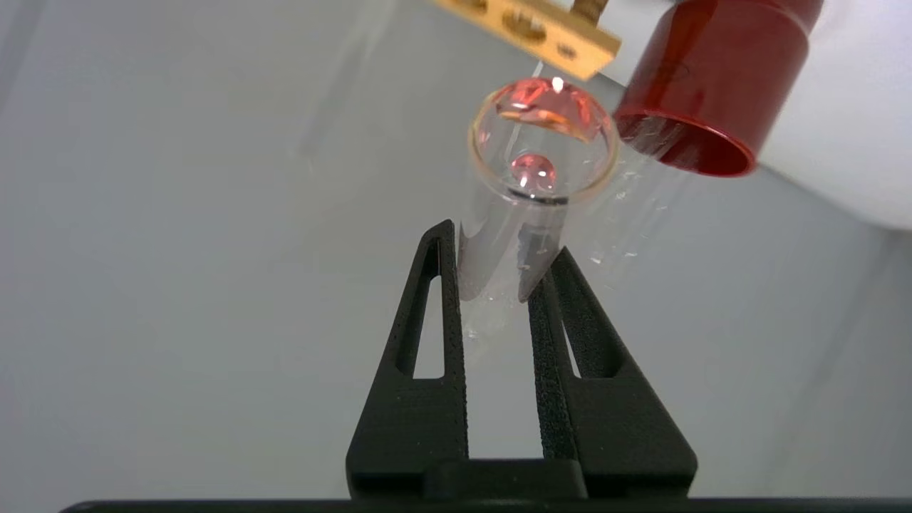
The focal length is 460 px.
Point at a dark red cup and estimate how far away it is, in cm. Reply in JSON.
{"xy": [705, 93], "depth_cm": 21.9}
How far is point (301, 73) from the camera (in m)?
0.40
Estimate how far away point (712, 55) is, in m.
0.22
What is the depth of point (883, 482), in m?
0.52
